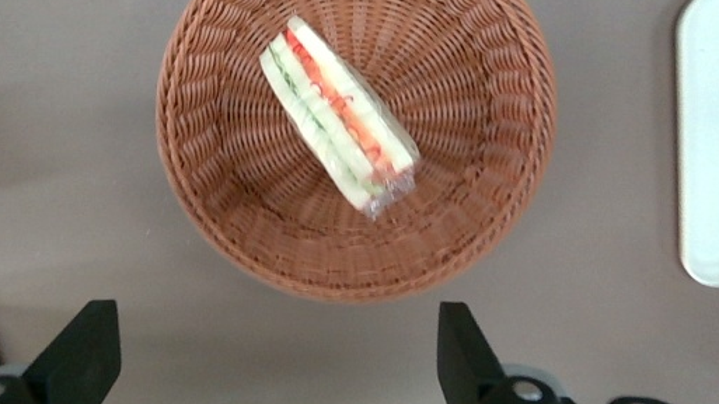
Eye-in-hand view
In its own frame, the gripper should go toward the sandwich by two centimetres right and three centimetres up.
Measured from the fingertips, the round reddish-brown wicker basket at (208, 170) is twenty-eight centimetres away.
